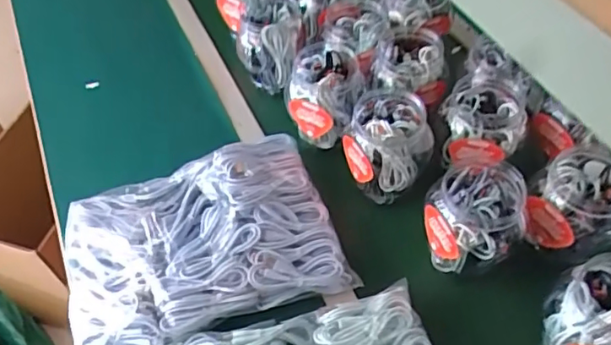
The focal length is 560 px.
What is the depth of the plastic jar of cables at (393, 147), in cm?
77.0
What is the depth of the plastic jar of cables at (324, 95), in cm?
83.5
